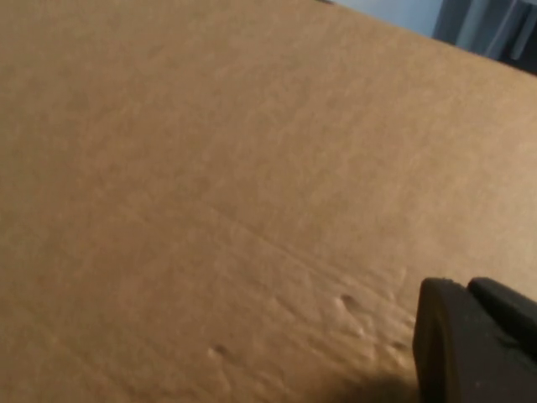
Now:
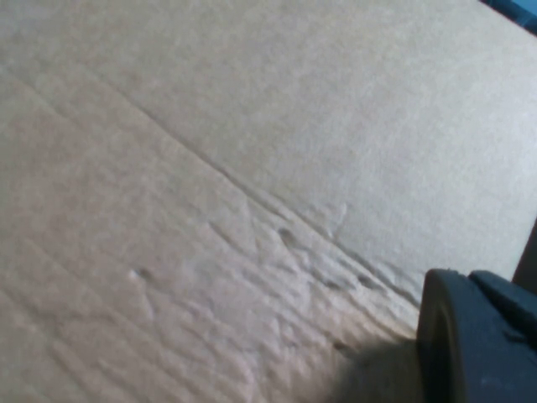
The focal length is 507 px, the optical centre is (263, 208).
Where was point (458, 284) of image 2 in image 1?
on the gripper
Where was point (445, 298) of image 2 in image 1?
on the gripper
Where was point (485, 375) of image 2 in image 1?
on the gripper
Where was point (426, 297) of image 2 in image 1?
on the gripper
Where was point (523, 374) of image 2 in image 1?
on the gripper
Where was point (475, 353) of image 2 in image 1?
on the gripper
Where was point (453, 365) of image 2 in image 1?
on the gripper
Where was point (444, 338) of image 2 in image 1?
on the gripper
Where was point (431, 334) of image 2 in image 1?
on the gripper
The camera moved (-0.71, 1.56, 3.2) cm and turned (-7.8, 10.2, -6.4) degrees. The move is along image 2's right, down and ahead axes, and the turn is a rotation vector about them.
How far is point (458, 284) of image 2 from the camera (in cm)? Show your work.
Same point in image 1: it moves with the camera, so can't triangulate
Depth ≈ 11.1 cm
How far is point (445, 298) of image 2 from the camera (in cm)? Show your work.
Same point in image 1: it moves with the camera, so can't triangulate
Depth ≈ 10.2 cm
